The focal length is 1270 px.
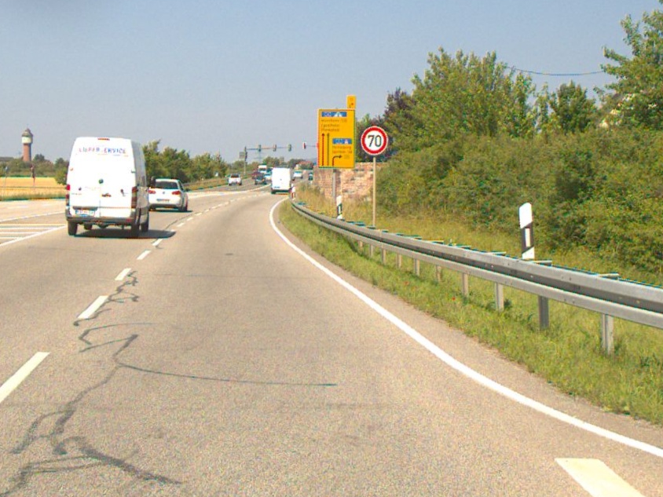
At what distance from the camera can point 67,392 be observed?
29.9 feet

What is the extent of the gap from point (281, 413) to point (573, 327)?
5.95 metres

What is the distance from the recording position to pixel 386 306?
16.5 m

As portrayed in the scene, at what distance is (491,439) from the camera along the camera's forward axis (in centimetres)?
796

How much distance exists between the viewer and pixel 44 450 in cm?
735

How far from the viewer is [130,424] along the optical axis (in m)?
8.03

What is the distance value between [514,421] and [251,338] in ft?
15.2

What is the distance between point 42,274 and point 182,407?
1251 cm

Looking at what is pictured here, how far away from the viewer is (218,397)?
30.0 feet

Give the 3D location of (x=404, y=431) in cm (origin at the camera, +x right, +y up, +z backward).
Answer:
(45, -109, -807)

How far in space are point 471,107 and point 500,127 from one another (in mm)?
7155

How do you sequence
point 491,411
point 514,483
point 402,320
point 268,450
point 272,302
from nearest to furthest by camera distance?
point 514,483, point 268,450, point 491,411, point 402,320, point 272,302

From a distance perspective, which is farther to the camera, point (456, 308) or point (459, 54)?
point (459, 54)

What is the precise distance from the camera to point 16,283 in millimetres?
19022

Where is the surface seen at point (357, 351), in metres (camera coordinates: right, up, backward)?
(0.24, -0.91, -11.94)

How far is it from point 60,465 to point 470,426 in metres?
2.73

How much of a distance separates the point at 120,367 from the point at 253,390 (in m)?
1.70

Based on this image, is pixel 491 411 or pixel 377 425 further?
pixel 491 411

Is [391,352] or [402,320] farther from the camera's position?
[402,320]

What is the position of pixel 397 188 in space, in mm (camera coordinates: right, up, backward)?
(2530, 2223, -49503)

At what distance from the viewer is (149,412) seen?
338 inches

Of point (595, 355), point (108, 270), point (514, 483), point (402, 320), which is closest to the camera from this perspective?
point (514, 483)

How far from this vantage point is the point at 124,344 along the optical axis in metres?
12.0
